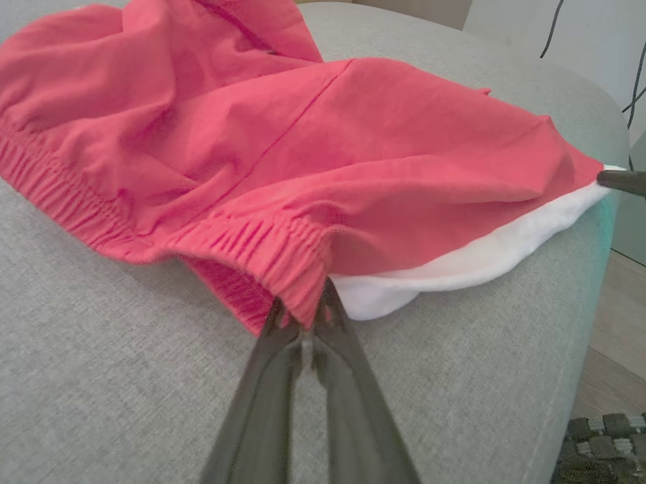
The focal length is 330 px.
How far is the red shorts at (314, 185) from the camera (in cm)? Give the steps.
True size ≈ 23.8 cm
Opposite edges: (2, 44), (503, 271)
Size in pixels = √((503 − 2)² + (271 − 44)²) = 550 px
Depth = focal length × true size / size in pixels = 330 × 23.8 / 550 = 14.3 cm
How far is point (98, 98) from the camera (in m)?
0.127
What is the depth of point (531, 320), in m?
0.165
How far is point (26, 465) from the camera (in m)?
0.094
